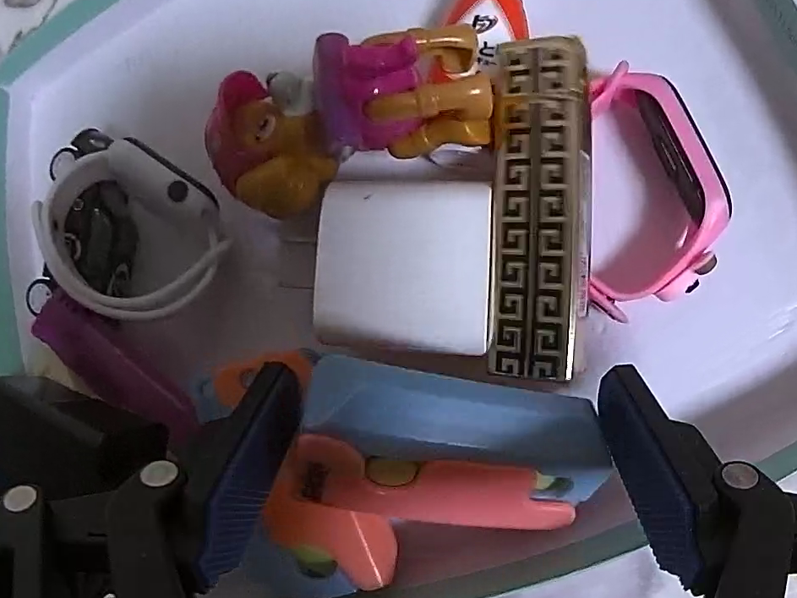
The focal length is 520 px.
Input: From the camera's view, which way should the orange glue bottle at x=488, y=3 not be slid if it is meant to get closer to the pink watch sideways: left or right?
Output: left
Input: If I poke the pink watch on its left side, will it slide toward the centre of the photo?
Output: no
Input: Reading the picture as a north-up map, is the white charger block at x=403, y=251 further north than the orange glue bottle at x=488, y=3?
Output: no
